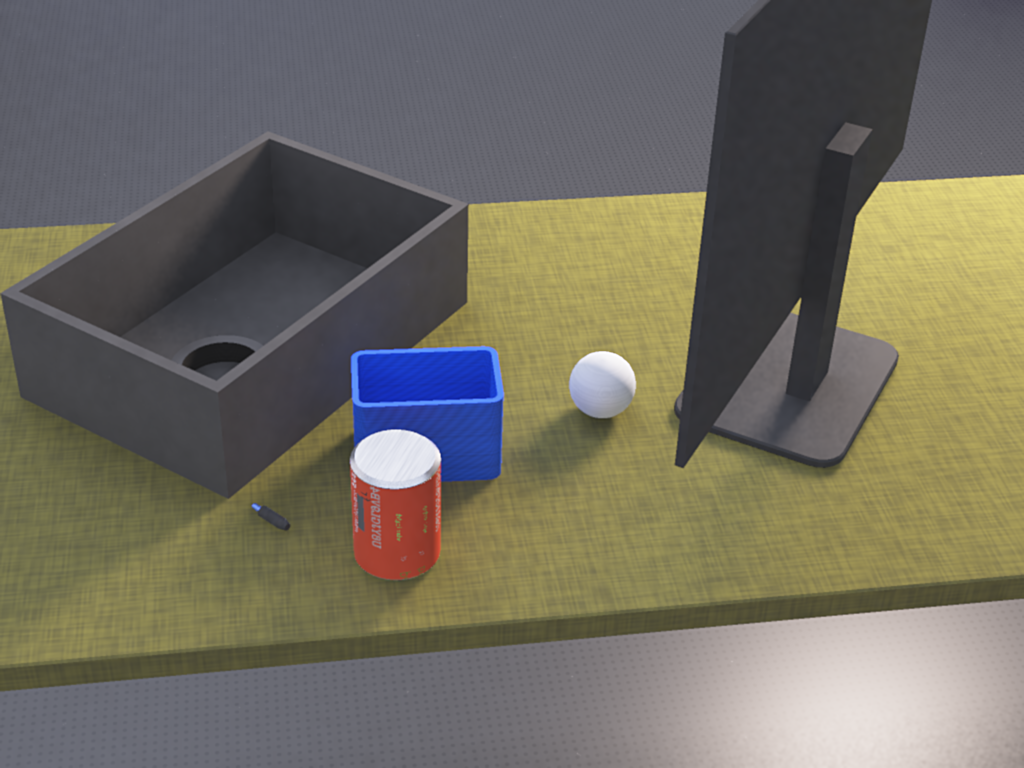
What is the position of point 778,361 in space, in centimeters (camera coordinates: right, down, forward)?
(26.6, -2.2, 161.9)

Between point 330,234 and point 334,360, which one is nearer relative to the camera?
point 334,360

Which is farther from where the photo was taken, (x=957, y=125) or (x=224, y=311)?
(x=957, y=125)

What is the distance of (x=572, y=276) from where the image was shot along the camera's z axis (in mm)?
1749

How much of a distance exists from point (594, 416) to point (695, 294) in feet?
1.130

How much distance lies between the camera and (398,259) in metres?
1.551

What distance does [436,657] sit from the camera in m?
2.141

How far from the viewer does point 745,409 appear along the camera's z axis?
5.100 ft

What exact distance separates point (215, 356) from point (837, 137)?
632 mm

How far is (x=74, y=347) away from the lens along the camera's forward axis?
1459 mm

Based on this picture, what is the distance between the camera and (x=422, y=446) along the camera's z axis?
52.70 inches

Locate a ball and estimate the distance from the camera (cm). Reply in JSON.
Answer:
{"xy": [602, 385], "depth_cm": 151.2}

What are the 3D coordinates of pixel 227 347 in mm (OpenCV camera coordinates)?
(-280, -36, 1593)

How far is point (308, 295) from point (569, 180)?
151.7cm

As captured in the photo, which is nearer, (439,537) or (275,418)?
(439,537)

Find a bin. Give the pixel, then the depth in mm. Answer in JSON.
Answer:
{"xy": [441, 421], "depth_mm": 1430}

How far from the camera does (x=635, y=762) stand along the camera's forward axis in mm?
2010

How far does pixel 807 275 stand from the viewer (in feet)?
4.894

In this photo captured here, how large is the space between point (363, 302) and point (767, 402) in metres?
0.400
